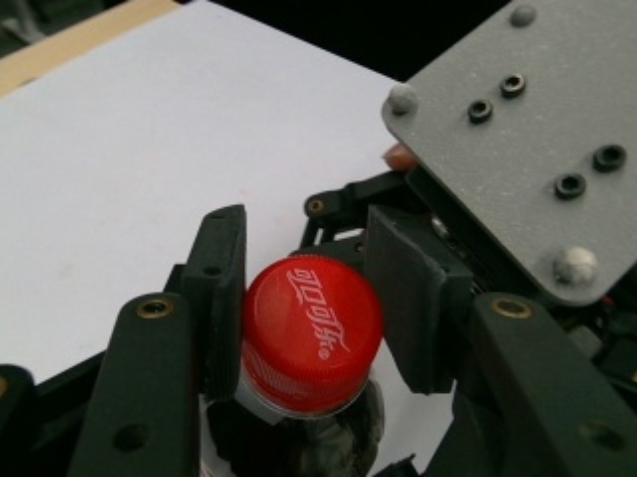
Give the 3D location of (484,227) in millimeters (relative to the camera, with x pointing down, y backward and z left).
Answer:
(-2, -83, -30)

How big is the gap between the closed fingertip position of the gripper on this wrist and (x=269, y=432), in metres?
0.048

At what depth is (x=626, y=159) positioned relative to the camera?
0.077 m

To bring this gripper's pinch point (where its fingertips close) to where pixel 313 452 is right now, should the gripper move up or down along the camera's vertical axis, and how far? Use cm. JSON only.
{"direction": "down", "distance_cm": 5.2}

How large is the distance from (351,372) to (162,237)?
0.275 metres

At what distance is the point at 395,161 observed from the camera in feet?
0.455

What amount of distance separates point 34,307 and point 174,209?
0.407ft

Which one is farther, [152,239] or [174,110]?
[174,110]

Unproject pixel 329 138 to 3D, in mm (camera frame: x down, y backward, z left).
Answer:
(-97, -421, -9)

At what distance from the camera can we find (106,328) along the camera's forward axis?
0.917ft

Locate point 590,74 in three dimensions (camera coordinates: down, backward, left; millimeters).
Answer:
(-29, -81, -48)

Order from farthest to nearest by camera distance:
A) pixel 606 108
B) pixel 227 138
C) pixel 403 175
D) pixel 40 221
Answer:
pixel 227 138 > pixel 40 221 > pixel 403 175 > pixel 606 108

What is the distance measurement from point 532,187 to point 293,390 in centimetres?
5.9

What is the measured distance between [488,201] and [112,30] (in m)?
0.563

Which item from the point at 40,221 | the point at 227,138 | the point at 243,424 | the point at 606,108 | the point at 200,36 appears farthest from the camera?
the point at 200,36

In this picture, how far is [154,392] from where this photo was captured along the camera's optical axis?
0.171 feet

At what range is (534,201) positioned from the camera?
0.263 feet

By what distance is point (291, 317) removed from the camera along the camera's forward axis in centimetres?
8.9

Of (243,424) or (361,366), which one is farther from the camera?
(243,424)

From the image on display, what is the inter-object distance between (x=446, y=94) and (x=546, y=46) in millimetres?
19

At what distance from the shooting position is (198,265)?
0.076 m

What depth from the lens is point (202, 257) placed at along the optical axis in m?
0.079

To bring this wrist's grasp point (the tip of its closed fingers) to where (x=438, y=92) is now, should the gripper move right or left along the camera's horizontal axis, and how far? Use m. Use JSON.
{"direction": "right", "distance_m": 0.025}

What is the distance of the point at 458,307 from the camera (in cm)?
7.8

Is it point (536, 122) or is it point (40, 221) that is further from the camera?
point (40, 221)

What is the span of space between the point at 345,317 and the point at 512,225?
36 millimetres

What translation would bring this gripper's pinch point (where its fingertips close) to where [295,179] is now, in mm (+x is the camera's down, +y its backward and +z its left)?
(-59, -269, 20)
